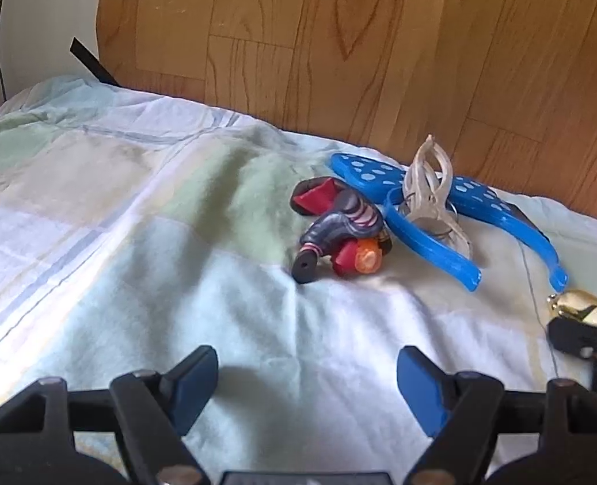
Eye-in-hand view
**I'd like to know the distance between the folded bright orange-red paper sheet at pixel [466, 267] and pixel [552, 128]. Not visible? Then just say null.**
null

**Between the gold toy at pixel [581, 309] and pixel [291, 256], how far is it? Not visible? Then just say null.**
17.0 centimeters

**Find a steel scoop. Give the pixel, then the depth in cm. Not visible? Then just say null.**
null

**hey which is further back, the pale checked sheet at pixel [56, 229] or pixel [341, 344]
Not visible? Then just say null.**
The pale checked sheet at pixel [56, 229]

